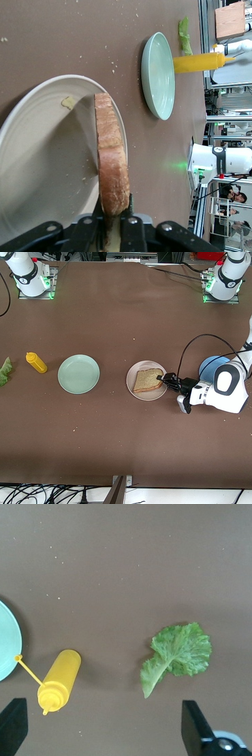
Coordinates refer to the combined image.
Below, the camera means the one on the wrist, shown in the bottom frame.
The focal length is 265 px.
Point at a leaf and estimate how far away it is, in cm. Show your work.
Location: (177, 653)
Opposite edges: (140, 670), (209, 638)
Size in pixels = √((209 − 140)² + (670 − 638)²) = 76 px
Physical size ≈ 14.8 cm
Distance = focal length × physical size ÷ size in pixels = 265 × 14.8 ÷ 76 = 51.6 cm
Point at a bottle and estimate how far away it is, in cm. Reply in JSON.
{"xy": [59, 680], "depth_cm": 39.8}
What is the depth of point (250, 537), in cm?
48.3
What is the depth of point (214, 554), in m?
0.489
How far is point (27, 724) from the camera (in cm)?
15.3
